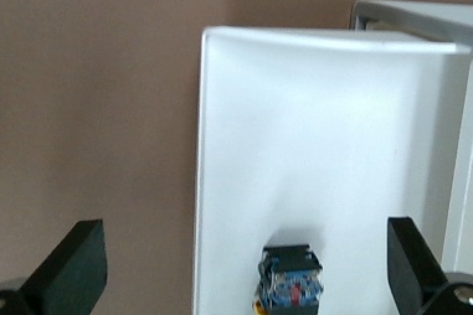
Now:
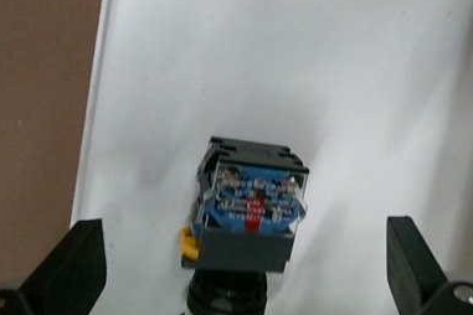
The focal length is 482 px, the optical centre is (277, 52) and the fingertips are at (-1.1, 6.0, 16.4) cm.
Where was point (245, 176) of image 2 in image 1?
[288, 277]
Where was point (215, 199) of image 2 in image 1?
[273, 291]
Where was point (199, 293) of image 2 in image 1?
out of view
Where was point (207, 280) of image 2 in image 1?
out of view
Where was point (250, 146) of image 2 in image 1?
[287, 253]
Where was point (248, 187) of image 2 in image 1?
[291, 283]
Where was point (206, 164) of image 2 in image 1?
[265, 269]
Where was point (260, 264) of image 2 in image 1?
out of view
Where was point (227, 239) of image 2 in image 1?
[283, 311]
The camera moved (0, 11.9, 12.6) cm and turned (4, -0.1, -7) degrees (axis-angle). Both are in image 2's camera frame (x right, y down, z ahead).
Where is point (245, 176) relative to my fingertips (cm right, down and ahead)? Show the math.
Same point in image 1: (288, 277)
Lens distortion: small
Corrected for the turn = (288, 277) rotated by (-4, 0.1, 7) degrees = (259, 319)
Parallax in y = 319 − 176 = 143 px
Pixels from centre = 319 − 52 = 267 px
Depth = (focal length × move down − pixels from centre × move ahead) / parallax = (482 × 11.9 − 267 × 12.6) / 143 = (5735.8 − 3364.2) / 143 = 2371.6 / 143 = 16.6 cm
Right of the camera = (x − centre x) × depth / focal length = (245 − 277) × 16.6 / 482 = -1.1 cm
Down from the camera = (y − centre y) × depth / focal length = (176 − 52) × 16.6 / 482 = 4.3 cm
From the fingertips = (right, down, depth) − fingertips = (-1.1, 4.3, 16.6) − (-1.1, 6.0, 16.4) = (0.0, -1.7, 0.2) cm
Is that point where the fingertips would close? maybe
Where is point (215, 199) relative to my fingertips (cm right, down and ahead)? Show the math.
Same point in image 1: (273, 291)
Lens distortion: small
Corrected for the turn = (273, 291) rotated by (-4, 0.1, 7) degrees = (241, 332)
Parallax in y = 332 − 199 = 133 px
Pixels from centre = 332 − 52 = 280 px
Depth = (focal length × move down − pixels from centre × move ahead) / parallax = (482 × 11.9 − 280 × 12.6) / 133 = (5735.8 − 3528) / 133 = 2207.8 / 133 = 16.6 cm
Right of the camera = (x − centre x) × depth / focal length = (215 − 277) × 16.6 / 482 = -2.1 cm
Down from the camera = (y − centre y) × depth / focal length = (199 − 52) × 16.6 / 482 = 5.1 cm
From the fingertips = (right, down, depth) − fingertips = (-2.1, 5.1, 16.6) − (-1.1, 6.0, 16.4) = (-1.0, -0.9, 0.2) cm
Is that point where the fingertips would close? yes
